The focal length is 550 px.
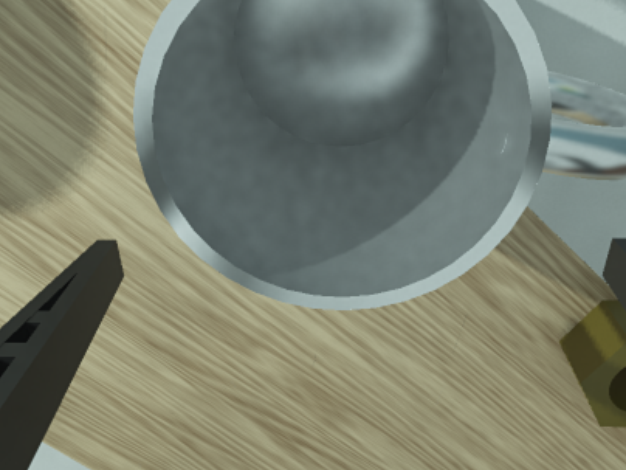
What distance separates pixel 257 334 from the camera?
0.688ft

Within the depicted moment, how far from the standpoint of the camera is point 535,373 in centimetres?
21.3

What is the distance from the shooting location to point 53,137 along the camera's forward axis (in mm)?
172

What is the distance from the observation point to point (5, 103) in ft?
0.548

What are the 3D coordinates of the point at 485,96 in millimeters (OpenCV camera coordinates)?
(35, -28, 110)

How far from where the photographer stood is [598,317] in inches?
7.55

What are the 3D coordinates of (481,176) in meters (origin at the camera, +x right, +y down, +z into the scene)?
(0.032, -0.011, 0.104)

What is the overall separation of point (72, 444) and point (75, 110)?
0.500 ft

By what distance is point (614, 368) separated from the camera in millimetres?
183

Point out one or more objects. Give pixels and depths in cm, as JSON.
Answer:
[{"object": "mug", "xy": [361, 114], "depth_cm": 15.9}]

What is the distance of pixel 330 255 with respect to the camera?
4.48 inches

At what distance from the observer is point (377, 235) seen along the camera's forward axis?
11.8cm
